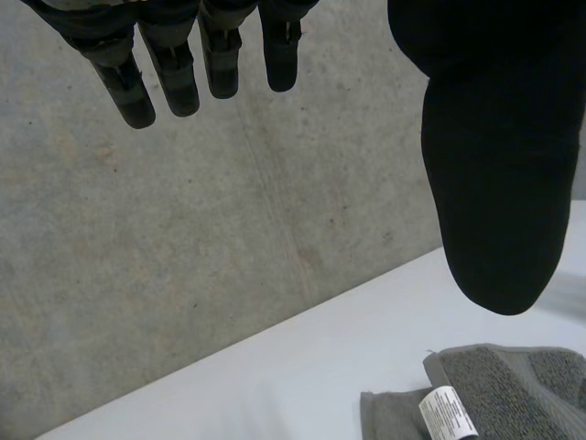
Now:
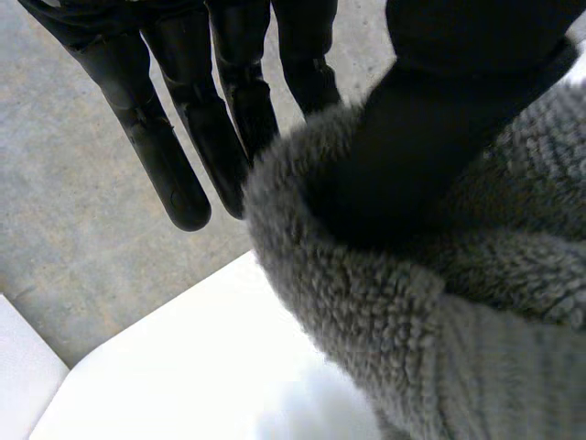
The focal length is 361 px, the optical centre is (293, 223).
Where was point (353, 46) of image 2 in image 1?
[333, 187]
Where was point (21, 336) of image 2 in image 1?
out of view
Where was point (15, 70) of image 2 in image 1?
[30, 173]
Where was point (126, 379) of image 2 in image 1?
out of view
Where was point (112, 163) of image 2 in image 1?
[97, 262]
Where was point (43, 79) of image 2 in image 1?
[53, 183]
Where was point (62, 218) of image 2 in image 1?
[39, 307]
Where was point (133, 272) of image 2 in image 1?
[94, 364]
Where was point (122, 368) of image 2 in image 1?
out of view
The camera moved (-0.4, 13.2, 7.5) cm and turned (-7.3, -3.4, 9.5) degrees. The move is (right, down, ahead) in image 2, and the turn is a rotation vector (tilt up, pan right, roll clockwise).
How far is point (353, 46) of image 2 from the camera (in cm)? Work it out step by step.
In image 1: (333, 187)
Lens distortion: small
Corrected for the turn = (333, 187) rotated by (7.3, 3.4, -9.5) degrees = (345, 131)
Shift in y = 131 - 46 = 85 px
Pixels from centre = 131 - 223 = -92 px
Depth = (focal length · move down - pixels from centre · move ahead) / shift = (361 · 13.2 - (-92) · 7.5) / 85 = (4765.2 - (-690)) / 85 = 5455.2 / 85 = 64.2 cm
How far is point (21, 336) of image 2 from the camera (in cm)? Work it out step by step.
In image 1: out of view, so can't triangulate
Estimated depth ≈ 52.1 cm
